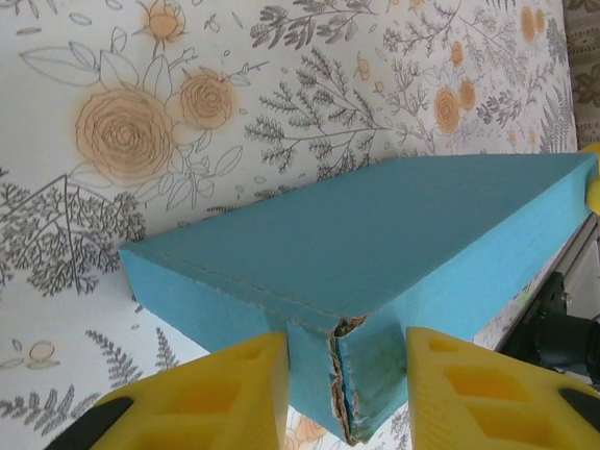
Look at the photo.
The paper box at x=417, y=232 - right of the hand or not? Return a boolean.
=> True
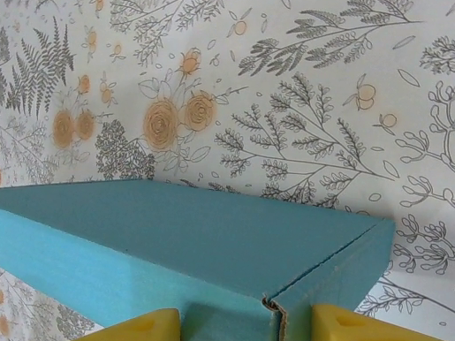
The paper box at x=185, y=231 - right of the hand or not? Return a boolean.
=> False
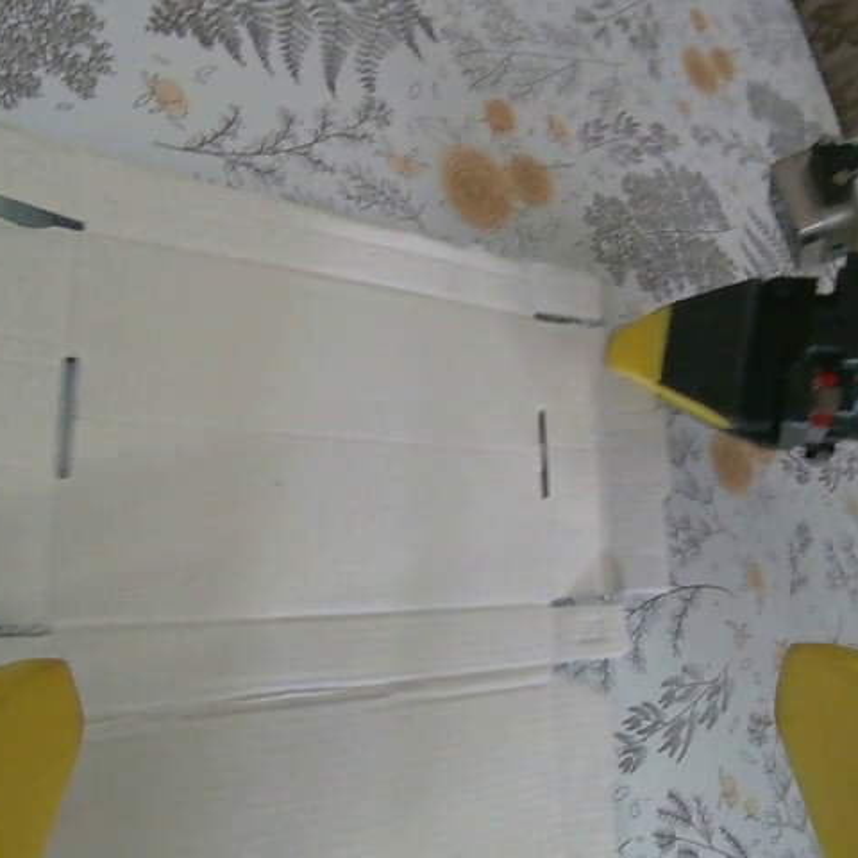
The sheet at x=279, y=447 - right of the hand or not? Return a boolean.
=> False
